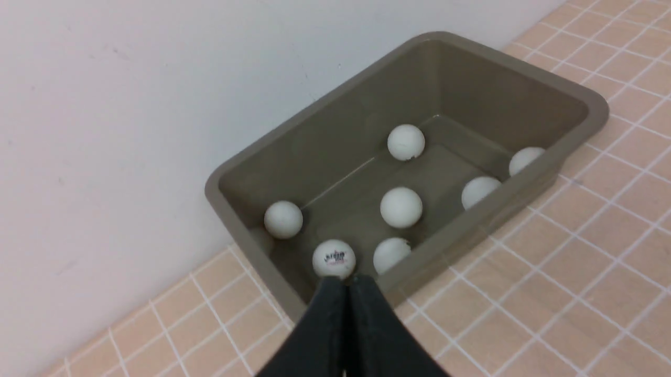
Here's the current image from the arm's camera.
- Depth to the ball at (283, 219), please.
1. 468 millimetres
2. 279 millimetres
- 1
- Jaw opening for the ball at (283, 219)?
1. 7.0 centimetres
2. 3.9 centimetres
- 2
